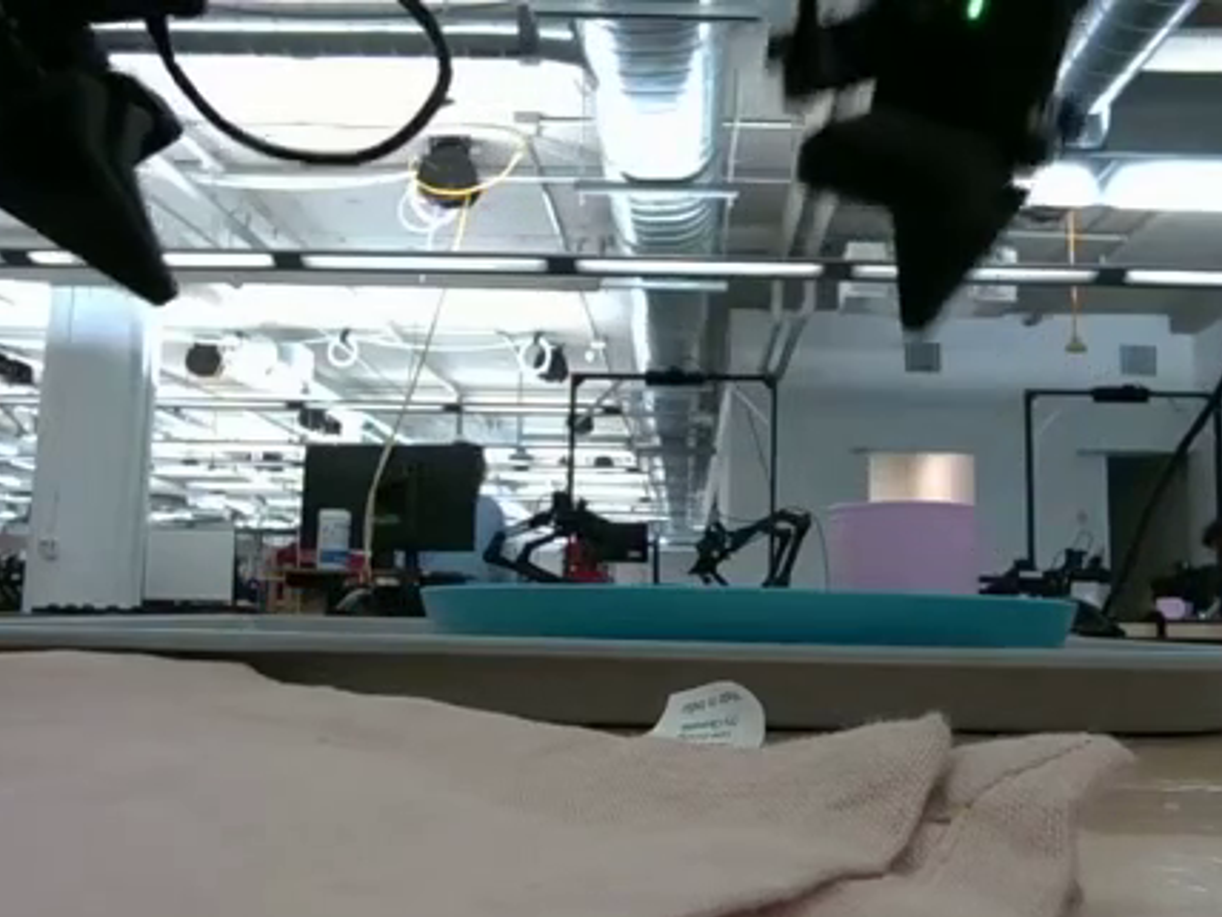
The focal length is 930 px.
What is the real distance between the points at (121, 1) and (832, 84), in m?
0.27
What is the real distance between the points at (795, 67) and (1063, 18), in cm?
9.7
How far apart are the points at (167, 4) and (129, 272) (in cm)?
10.6
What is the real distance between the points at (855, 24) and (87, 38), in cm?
29.2
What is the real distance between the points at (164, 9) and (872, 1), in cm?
27.1
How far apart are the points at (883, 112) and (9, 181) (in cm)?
30.0
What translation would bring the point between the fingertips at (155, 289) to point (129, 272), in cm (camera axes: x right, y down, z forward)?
-0.4, -0.4, -0.9
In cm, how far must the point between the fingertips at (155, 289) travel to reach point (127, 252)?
1.6
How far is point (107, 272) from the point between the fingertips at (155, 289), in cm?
1.6
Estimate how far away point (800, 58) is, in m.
0.36
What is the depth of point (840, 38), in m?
0.35
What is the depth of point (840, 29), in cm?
35.4
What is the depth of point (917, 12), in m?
0.35
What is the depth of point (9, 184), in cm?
32.1
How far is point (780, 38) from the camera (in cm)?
36.2
